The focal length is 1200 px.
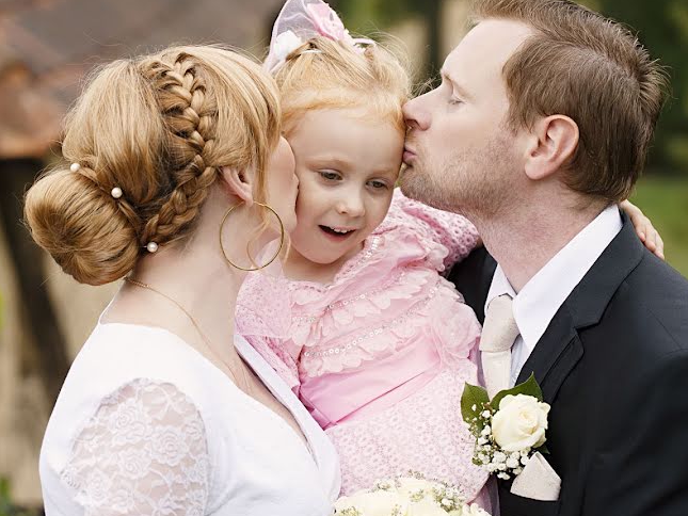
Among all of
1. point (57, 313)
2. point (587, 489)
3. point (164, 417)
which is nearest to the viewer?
point (164, 417)

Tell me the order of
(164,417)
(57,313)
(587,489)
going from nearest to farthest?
(164,417) → (587,489) → (57,313)

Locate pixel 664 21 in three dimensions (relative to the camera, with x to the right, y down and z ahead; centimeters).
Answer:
(536, -395, 1990)

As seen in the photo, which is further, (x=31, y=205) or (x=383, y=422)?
(x=383, y=422)

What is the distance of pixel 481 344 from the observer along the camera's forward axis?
2.87 m

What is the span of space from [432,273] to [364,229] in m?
0.24

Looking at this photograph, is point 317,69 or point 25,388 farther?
point 25,388

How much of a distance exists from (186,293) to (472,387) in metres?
0.69

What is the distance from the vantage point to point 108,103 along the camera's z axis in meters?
2.33

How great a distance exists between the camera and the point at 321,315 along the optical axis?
9.84ft

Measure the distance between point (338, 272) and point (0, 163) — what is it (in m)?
2.02

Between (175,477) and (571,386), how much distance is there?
97 centimetres

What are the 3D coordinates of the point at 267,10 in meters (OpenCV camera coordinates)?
(-0.38, -1.22, 5.88)

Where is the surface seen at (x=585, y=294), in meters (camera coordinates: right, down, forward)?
(0.56, 0.09, 2.76)

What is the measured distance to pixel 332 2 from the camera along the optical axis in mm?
10058

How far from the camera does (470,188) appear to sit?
115 inches

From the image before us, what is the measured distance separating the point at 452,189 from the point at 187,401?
1.01m

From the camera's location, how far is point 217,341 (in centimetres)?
248

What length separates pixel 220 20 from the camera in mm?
5422

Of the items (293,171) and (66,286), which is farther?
(66,286)

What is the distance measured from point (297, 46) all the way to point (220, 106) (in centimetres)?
77

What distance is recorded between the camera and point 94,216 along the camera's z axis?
7.58ft

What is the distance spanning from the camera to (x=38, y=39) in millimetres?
4248
